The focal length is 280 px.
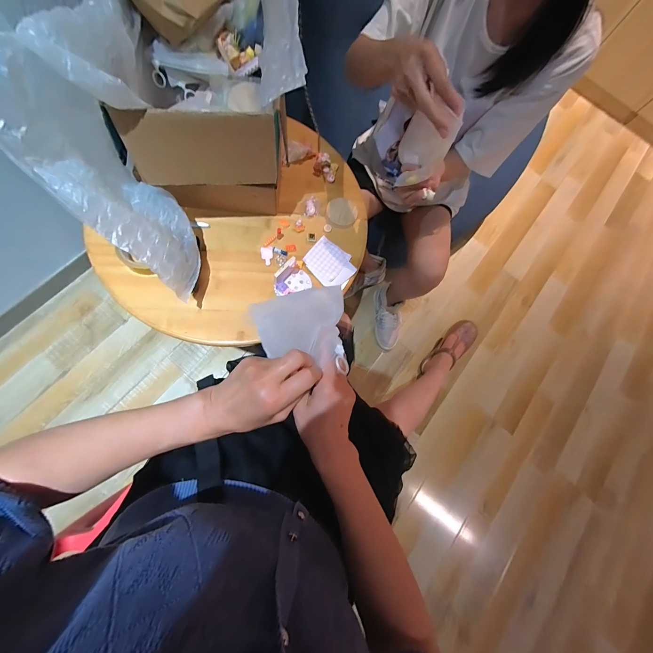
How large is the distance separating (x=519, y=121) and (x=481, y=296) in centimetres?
72.7

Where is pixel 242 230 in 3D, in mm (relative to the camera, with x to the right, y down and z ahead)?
(-178, -205, 606)

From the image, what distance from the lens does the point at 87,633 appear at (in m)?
0.170

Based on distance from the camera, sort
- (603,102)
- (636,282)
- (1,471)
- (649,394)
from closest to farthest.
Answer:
1. (1,471)
2. (649,394)
3. (636,282)
4. (603,102)

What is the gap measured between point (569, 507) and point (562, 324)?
0.687 metres

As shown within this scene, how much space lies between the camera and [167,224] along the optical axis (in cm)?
49.0

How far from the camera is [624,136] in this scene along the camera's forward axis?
142.6 centimetres

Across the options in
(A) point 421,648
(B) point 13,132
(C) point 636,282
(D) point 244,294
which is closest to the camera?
(A) point 421,648

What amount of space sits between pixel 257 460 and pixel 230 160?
45.7 centimetres

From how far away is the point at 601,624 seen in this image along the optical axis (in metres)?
0.925

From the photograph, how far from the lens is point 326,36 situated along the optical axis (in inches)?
31.42

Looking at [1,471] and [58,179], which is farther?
[58,179]

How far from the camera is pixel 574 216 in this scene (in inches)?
52.02

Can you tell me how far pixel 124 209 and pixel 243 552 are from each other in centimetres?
44.7

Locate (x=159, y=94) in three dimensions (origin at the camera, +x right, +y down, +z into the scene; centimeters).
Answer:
(-30.6, -42.6, 52.0)

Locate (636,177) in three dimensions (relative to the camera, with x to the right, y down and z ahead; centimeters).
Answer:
(153.0, -73.5, 140.1)

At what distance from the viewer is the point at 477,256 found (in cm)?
123.6

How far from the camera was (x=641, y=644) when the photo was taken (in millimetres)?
912

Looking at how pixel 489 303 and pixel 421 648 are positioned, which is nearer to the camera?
pixel 421 648

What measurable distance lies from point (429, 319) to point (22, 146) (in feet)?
3.713

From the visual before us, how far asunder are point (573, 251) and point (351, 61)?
1.294 metres

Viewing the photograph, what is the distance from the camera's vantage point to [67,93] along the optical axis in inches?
14.02

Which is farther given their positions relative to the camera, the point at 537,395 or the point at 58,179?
the point at 537,395
